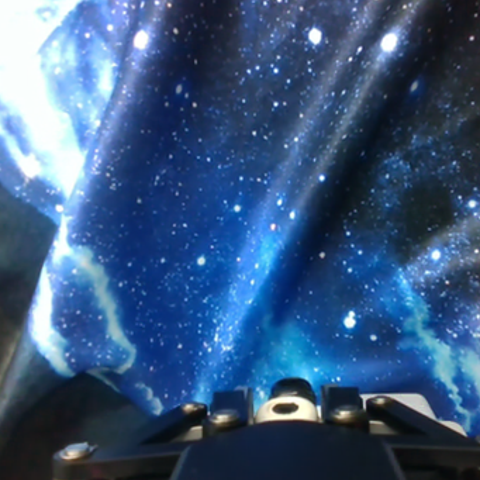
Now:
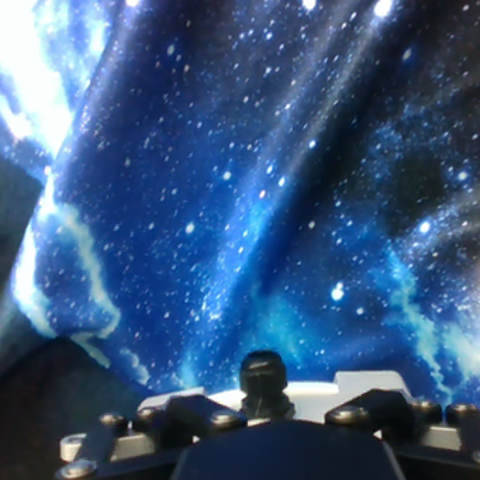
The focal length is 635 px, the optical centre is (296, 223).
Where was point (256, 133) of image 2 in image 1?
[265, 166]
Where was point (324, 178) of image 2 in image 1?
[334, 208]
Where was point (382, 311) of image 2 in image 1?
[396, 337]
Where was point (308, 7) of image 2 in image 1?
[314, 42]
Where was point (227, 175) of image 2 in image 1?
[237, 207]
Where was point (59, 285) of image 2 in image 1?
[77, 325]
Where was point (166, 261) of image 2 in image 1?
[179, 293]
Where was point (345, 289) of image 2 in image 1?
[357, 317]
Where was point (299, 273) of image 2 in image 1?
[311, 302]
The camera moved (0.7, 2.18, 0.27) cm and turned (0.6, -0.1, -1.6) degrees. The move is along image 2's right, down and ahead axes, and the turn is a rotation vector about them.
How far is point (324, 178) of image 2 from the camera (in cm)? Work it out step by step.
In image 1: (334, 208)
Lens distortion: small
Without the rotation = (334, 208) rotated by (-0.6, 0.1, 1.6) degrees = (335, 216)
Parallax in y = 216 - 178 = 38 px
Pixels from centre = 216 - 223 = -7 px
Depth = (focal length × move down - pixels from centre × move ahead) / parallax = (635 × 2.18 - (-7) × 0.27) / 38 = (1384.3 - (-1.89)) / 38 = 1386.19 / 38 = 36.5 cm
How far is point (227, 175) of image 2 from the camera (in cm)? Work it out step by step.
In image 1: (237, 207)
Lens distortion: small
Without the rotation = (237, 207) rotated by (-0.6, 0.1, 1.6) degrees = (239, 212)
Parallax in y = 212 - 175 = 37 px
Pixels from centre = 212 - 223 = -11 px
Depth = (focal length × move down - pixels from centre × move ahead) / parallax = (635 × 2.18 - (-11) × 0.27) / 37 = (1384.3 - (-2.97)) / 37 = 1387.27 / 37 = 37.5 cm
